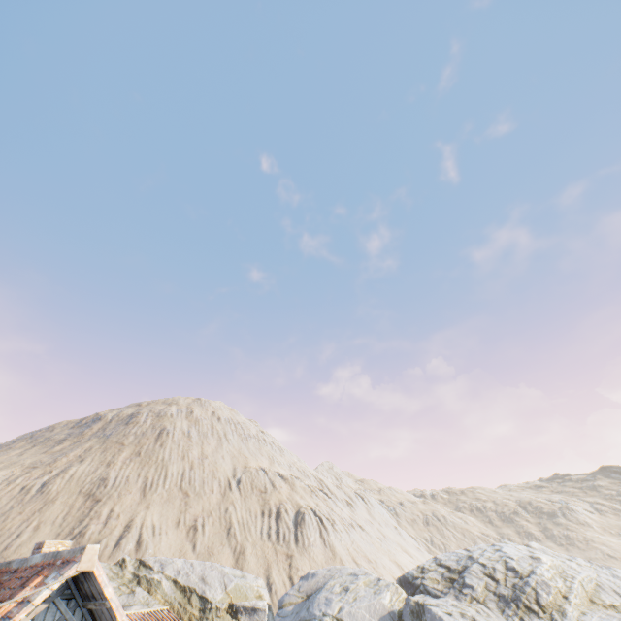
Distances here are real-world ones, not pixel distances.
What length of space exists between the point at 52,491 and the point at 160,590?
3947 cm

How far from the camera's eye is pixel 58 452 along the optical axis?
204 ft

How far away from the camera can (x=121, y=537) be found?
39.9m

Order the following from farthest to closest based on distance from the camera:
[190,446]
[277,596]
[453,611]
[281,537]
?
[190,446], [281,537], [277,596], [453,611]

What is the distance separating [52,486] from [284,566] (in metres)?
38.6

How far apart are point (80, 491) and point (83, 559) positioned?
197ft

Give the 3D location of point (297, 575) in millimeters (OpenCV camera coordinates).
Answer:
(-1624, 32905, 38500)

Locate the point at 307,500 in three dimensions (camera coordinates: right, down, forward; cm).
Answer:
(-62, 3469, 5678)

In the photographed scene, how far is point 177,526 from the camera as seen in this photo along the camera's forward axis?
4466 cm

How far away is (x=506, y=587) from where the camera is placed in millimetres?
20859

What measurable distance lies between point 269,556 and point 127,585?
81.5ft

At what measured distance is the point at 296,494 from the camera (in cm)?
5809

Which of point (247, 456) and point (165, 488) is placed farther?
point (247, 456)

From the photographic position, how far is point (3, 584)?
5.40m

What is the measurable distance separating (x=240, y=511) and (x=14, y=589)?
53.7 meters

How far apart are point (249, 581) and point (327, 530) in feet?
86.8

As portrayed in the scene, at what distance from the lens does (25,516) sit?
4259 centimetres

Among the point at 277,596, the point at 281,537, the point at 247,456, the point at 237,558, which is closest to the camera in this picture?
the point at 277,596

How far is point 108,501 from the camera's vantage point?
46.8m

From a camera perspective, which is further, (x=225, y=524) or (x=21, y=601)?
(x=225, y=524)

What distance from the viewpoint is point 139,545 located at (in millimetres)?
38938

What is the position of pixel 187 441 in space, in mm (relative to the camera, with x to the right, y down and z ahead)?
(-26881, 28794, 68000)
